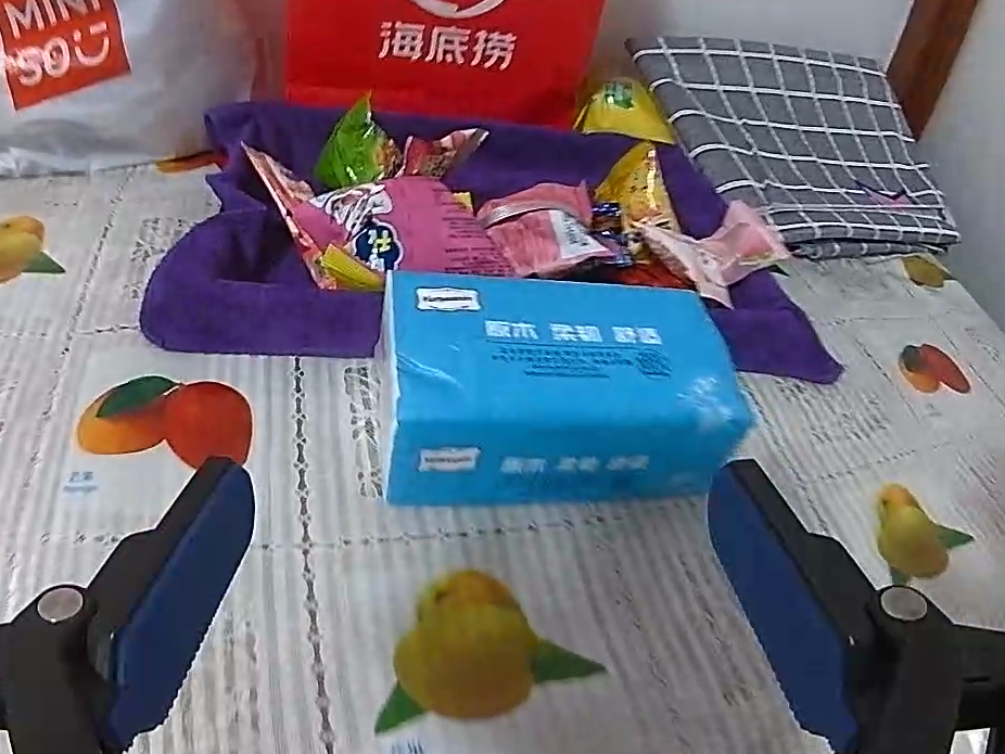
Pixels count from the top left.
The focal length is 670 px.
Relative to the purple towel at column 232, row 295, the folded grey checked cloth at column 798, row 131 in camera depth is farther.
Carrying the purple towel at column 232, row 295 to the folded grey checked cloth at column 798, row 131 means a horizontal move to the right in the frame.
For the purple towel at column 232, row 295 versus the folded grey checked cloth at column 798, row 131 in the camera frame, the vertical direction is down.
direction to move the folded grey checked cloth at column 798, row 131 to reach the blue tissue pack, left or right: left
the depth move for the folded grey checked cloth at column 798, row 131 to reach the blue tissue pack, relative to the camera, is closer
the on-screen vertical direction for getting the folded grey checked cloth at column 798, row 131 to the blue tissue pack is down
